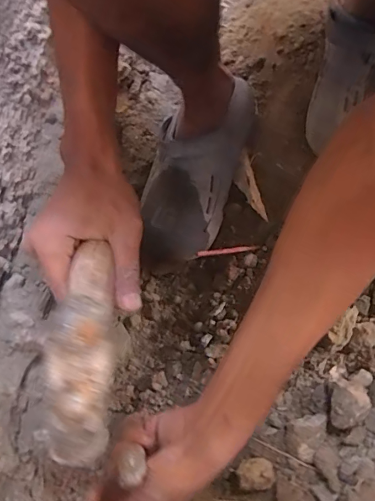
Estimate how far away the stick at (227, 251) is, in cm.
51.0
